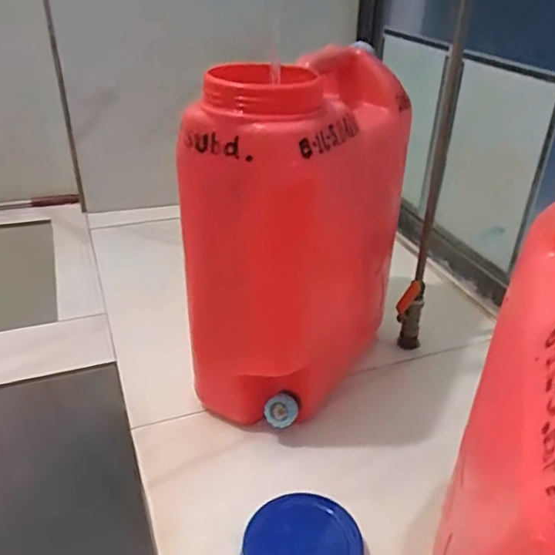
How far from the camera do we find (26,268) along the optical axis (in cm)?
111.8

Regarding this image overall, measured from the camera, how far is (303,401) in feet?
2.273

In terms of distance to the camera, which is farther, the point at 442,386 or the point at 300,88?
the point at 442,386

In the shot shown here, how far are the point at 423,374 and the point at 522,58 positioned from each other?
506 mm

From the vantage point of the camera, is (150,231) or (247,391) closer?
(247,391)

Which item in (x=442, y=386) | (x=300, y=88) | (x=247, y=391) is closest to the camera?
(x=300, y=88)

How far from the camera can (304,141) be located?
0.486 metres

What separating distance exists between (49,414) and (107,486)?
15.7 centimetres

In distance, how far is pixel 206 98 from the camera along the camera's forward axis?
0.504 m

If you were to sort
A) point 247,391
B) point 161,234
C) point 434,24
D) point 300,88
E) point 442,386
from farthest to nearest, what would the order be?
point 434,24 → point 161,234 → point 442,386 → point 247,391 → point 300,88

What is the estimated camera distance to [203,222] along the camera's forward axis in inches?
23.41

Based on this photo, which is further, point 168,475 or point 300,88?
point 168,475

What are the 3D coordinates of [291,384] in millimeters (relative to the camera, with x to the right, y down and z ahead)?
(18, 134, 684)

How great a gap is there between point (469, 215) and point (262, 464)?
0.655 metres

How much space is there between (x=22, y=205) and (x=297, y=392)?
0.823m

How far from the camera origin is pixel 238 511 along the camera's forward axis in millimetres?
579

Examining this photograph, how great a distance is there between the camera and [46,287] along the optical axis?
1167 mm

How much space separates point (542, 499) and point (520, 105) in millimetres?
871

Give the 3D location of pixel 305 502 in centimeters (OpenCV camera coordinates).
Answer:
(3.0, 23.6, 56.7)

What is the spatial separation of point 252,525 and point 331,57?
1.671ft

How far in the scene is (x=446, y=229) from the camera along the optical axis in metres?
1.072

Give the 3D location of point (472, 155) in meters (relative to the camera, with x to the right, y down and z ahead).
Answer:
(0.353, -0.220, 0.989)

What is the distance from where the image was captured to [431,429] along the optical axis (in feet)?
2.296
